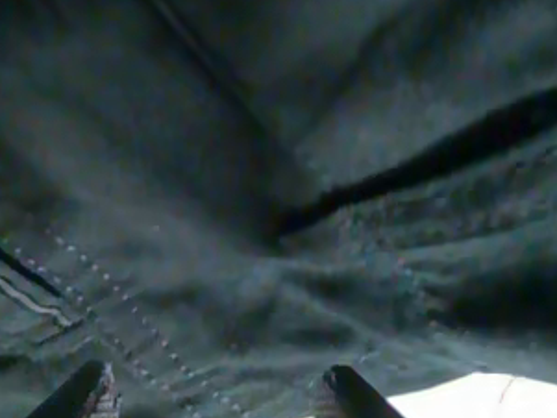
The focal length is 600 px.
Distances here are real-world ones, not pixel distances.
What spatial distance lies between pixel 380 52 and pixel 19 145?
81mm

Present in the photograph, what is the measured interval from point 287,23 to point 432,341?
0.096 metres

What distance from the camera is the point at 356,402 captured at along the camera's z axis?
3.19 inches

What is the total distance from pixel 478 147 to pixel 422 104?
1.6cm

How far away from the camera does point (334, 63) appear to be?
121mm

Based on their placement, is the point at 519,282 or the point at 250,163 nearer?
the point at 250,163

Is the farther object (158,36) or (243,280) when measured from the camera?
(243,280)

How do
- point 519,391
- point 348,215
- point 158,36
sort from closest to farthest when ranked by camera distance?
point 158,36 < point 348,215 < point 519,391

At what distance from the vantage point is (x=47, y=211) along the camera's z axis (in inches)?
5.67

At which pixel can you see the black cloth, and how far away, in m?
(182,121), 0.128 m

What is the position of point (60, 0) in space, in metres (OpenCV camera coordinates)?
(-0.043, -0.041, 0.111)

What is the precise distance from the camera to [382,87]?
0.125m

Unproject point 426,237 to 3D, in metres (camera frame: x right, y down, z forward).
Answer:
(0.034, 0.006, 0.145)

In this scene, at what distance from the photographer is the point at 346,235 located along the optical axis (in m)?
0.145

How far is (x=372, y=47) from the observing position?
0.393 ft

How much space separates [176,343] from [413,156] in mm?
87

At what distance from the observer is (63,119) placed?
5.01 inches

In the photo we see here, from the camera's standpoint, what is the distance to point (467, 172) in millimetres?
135
